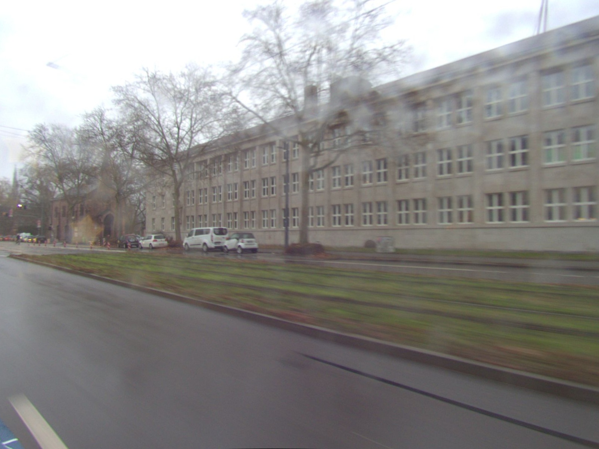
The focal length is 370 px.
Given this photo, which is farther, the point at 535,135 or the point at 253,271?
the point at 535,135

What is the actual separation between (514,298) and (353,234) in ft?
83.3

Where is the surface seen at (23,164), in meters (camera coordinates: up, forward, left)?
(9.11, 55.85, 43.30)

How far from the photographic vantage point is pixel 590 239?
22.2 m

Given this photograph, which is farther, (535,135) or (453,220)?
(453,220)

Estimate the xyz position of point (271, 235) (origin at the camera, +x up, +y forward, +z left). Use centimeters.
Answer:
(-111, 4015, 307)

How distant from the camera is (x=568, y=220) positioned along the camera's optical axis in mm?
23378

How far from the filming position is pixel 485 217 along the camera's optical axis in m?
26.2

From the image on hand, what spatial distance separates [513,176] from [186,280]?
23.2 metres

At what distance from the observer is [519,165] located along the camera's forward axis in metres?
25.1

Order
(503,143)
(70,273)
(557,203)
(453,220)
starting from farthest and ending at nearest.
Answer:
1. (453,220)
2. (503,143)
3. (557,203)
4. (70,273)

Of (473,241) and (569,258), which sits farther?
(473,241)

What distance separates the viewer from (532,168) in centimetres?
2422

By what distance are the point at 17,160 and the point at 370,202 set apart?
54540mm

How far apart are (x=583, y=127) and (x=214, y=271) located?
23.1m

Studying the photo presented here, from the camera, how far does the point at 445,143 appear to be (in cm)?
2819

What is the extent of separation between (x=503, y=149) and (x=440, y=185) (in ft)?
19.3

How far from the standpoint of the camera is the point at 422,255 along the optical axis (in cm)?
2338

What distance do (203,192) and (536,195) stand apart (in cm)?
3798

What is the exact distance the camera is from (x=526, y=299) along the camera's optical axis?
7332 mm

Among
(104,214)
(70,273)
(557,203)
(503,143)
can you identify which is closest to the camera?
(70,273)

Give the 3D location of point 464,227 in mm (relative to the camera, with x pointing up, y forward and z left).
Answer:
(-227, 26734, -11412)

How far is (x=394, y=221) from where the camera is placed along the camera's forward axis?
101 ft
